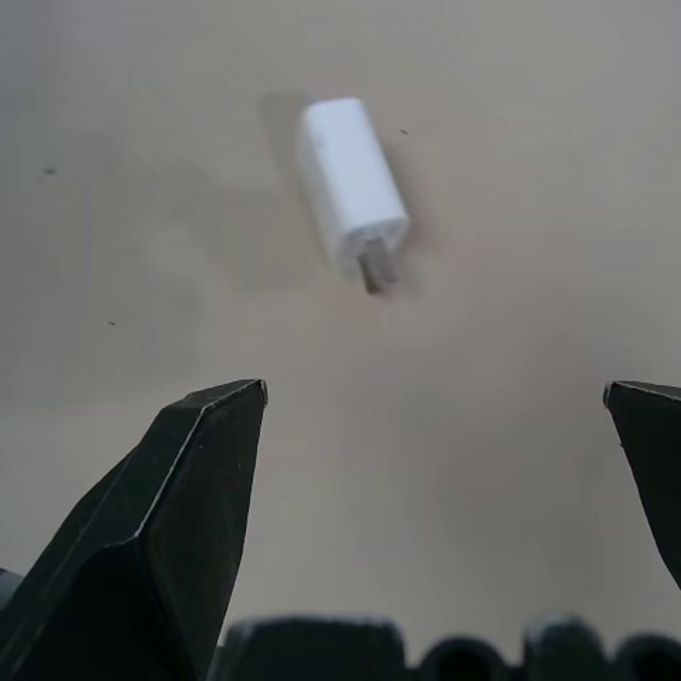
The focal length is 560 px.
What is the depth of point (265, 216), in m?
0.198
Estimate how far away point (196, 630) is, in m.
0.067
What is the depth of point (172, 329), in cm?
18.1
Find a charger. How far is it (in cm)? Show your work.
Location: (353, 185)
Edge pixels: (321, 101), (386, 289)
Span in pixels = sqrt((386 - 321)**2 + (289 - 101)**2) = 199 px
Real span ~ 6.4 cm
Depth = focal length * real span / span in pixels = 560 * 6.4 / 199 = 18.0 cm
